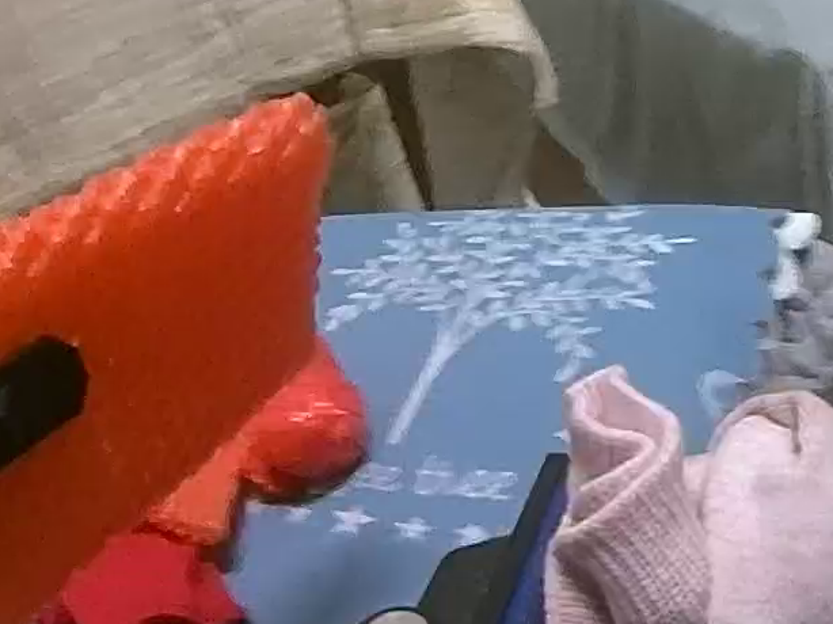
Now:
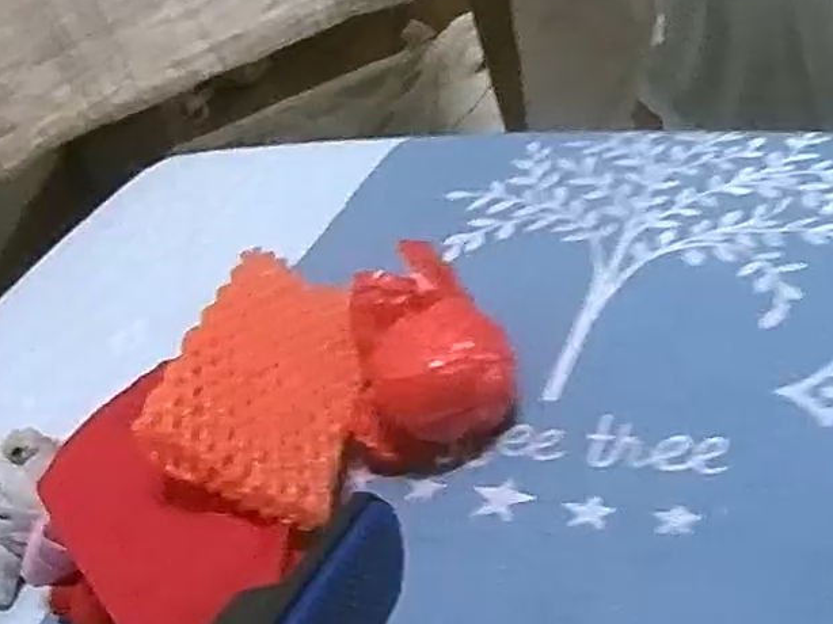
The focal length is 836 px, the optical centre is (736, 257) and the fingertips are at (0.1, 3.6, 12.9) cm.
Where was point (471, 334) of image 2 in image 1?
[328, 394]
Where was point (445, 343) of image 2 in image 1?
[308, 402]
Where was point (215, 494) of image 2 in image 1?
[141, 520]
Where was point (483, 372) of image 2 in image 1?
[334, 425]
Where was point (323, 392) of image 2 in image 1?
[223, 441]
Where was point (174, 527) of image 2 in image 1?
[115, 544]
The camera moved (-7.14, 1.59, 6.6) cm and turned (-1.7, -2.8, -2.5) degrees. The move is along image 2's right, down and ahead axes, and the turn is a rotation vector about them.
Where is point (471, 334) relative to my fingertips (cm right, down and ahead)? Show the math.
In image 1: (328, 394)
Lens distortion: too large to triangulate
Estimated depth: about 26.0 cm
Right of the camera: about -8.6 cm
Down from the camera: about 2.5 cm
From the fingertips = (right, down, depth) - fingertips = (-8.6, 2.5, 26.0) - (0.1, 3.6, 12.9) = (-8.7, -1.1, 13.1) cm
Between the fingers? no
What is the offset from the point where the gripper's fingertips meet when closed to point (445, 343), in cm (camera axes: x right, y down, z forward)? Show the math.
In image 1: (308, 402)
Lens distortion: too large to triangulate
Estimated depth: about 25.2 cm
Right of the camera: about -9.2 cm
Down from the camera: about 2.7 cm
From the fingertips = (right, down, depth) - fingertips = (-9.2, 2.7, 25.2) - (0.1, 3.6, 12.9) = (-9.3, -0.9, 12.3) cm
Between the fingers? no
